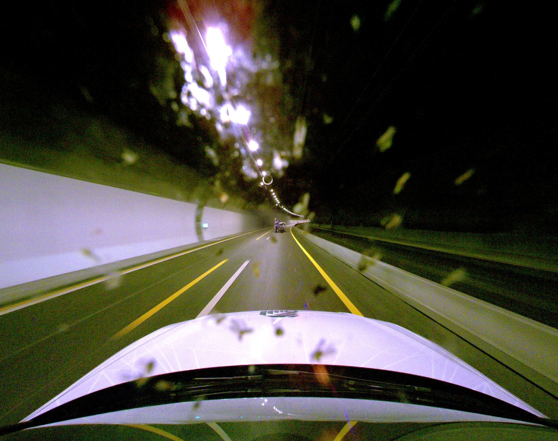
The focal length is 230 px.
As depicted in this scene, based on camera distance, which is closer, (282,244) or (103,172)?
(103,172)

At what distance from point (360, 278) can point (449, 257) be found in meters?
5.91

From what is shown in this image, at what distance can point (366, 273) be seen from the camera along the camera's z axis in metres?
6.40

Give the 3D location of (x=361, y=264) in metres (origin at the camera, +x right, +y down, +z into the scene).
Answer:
(2.40, 1.27, 6.85)

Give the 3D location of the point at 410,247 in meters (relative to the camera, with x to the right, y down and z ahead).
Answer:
(7.35, 1.49, 13.25)

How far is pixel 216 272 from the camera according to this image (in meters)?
7.12

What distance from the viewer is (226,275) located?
21.9 ft

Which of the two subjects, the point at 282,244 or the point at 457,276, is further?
the point at 282,244

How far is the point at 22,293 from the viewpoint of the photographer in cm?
496

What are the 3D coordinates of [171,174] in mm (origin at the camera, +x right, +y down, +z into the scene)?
(-6035, -2545, 13052)

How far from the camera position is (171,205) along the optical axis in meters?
14.7

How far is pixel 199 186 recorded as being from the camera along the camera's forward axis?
17.4 meters

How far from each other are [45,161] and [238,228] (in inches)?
1156

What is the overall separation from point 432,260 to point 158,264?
10146 mm

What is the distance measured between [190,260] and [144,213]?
4483mm

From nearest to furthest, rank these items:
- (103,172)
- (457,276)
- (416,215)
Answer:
(457,276)
(103,172)
(416,215)

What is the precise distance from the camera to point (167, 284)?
5.77 metres

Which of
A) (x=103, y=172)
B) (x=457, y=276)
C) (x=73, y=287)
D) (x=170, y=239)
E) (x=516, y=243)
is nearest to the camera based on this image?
(x=73, y=287)

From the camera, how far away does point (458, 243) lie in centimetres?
1287

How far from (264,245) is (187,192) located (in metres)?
6.58

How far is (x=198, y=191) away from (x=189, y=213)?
1.75 m

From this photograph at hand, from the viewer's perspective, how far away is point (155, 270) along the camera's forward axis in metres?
7.55

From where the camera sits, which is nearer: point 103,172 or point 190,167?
point 103,172
